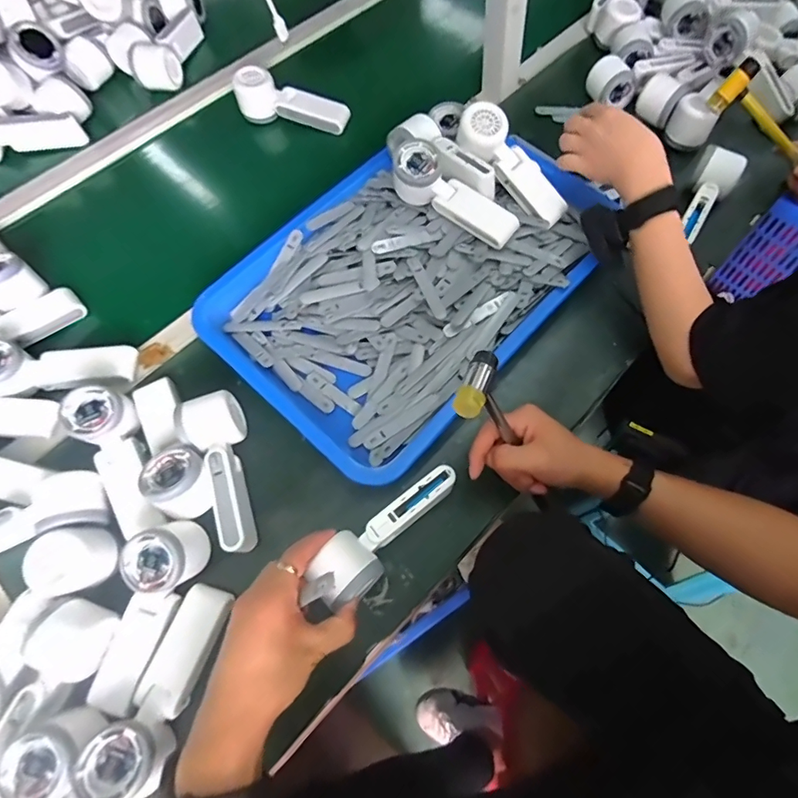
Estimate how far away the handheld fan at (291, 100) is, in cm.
69.3
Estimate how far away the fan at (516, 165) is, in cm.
56.7
